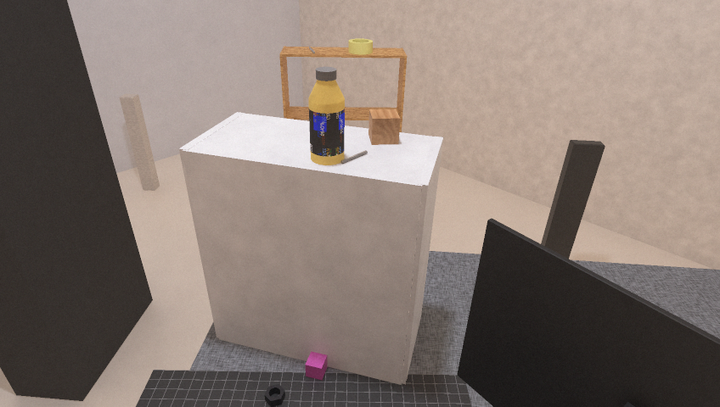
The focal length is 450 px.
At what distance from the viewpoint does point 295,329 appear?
865 millimetres

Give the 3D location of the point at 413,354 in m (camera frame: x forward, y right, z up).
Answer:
(0.926, 0.112, -0.312)

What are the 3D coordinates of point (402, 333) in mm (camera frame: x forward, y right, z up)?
(792, 76, -230)

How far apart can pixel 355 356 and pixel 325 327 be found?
0.083 m

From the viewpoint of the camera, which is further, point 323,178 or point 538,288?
point 323,178

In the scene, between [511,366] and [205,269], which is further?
[205,269]

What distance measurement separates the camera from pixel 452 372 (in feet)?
2.915

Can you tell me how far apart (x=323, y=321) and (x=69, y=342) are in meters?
1.375

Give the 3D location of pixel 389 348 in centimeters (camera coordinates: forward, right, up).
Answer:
(81.9, 5.4, -26.5)

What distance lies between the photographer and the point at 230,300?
2.872 ft

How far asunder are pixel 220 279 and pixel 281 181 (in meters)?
0.274

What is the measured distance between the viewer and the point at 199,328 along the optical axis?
7.011 feet

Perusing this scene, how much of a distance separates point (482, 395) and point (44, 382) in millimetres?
1798

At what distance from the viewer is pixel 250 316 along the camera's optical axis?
0.883 metres

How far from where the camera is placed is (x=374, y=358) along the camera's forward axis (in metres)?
0.844

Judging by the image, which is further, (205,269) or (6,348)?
(6,348)

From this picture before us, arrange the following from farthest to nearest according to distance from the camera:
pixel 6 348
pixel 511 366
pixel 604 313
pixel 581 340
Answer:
pixel 6 348, pixel 511 366, pixel 581 340, pixel 604 313

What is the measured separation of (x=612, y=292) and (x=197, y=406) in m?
0.708

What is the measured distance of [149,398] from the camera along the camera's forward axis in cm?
82.4

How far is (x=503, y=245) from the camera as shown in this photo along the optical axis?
0.598 meters

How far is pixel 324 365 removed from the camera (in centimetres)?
86.9

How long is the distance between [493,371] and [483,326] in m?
0.078

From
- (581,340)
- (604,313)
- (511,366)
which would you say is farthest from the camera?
(511,366)
